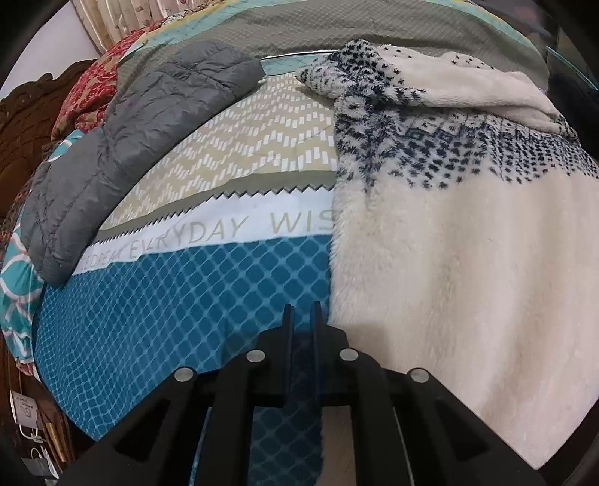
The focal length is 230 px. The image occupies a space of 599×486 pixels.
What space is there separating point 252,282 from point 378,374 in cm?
10.0

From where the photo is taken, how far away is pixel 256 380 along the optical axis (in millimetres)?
68

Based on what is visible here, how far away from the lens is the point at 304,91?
0.831 ft

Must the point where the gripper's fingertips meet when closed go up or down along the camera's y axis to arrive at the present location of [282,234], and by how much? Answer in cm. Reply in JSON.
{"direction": "up", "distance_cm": 4.7}

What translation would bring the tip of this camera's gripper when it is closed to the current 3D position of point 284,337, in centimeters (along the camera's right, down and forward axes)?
(-0.6, -0.1, -4.3)

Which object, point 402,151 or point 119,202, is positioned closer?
point 402,151

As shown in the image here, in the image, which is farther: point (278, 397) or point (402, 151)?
point (402, 151)

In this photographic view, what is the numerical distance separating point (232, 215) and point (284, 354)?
124mm

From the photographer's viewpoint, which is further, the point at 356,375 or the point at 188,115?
the point at 188,115

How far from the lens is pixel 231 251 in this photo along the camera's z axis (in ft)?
0.52

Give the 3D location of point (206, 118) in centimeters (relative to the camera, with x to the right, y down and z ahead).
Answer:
(-13.5, -19.6, 27.3)

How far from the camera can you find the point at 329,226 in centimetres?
15.1

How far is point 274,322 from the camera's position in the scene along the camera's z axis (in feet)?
0.43

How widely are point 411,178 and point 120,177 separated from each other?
0.36 metres

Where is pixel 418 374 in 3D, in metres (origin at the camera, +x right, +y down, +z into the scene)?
(0.040, 0.040, 0.061)

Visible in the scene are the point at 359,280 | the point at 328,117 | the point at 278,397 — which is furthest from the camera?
the point at 328,117

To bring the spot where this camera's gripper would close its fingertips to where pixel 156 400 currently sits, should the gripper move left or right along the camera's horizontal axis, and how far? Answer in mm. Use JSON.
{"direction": "left", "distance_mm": 43}

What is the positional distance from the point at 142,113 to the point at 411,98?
13.92 inches

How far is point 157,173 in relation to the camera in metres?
0.25

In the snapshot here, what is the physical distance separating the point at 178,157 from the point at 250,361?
0.925 ft

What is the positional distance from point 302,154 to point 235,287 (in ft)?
0.40

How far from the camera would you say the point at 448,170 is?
0.15 m

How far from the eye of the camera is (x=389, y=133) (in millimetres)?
170

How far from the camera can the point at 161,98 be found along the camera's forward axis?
0.794 feet

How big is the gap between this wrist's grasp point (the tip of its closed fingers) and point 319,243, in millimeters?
46

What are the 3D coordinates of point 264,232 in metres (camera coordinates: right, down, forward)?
(-0.024, -0.014, 0.160)

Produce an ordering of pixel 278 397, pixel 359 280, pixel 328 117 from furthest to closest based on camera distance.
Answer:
pixel 328 117 > pixel 359 280 > pixel 278 397
